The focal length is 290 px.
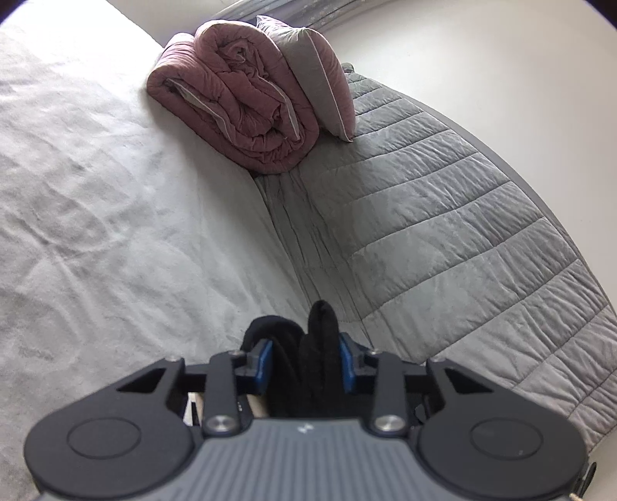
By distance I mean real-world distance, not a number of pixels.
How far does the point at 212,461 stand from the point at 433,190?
2.497 ft

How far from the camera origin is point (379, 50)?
1.271 metres

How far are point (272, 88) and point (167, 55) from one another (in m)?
0.315

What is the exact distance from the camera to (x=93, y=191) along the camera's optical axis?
24.6 centimetres

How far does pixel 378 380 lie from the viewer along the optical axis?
8.2 cm

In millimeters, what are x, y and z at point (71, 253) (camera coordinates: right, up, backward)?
(-205, 16, -191)

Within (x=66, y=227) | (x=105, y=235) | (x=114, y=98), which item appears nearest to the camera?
(x=66, y=227)

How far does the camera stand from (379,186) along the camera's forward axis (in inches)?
28.35

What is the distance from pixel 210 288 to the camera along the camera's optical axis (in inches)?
13.94

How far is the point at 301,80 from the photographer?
674 millimetres

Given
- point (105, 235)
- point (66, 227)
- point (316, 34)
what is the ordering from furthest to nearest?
1. point (316, 34)
2. point (105, 235)
3. point (66, 227)

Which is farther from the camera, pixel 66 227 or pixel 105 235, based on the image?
pixel 105 235

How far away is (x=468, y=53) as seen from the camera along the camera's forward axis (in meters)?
0.936

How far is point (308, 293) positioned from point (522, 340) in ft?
1.476

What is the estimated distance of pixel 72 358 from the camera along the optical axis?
15.0cm

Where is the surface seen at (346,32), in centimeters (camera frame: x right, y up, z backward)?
(30.8, 178.3, -158.6)

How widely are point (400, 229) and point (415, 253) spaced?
7.3 cm

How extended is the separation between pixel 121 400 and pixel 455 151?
0.909m

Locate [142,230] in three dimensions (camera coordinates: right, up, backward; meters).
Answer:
(-0.190, 0.048, -0.296)

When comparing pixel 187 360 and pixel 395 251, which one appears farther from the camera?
pixel 395 251

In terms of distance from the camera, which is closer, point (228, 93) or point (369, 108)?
point (228, 93)

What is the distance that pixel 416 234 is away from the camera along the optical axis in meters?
0.616

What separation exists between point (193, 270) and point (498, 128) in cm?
102.6
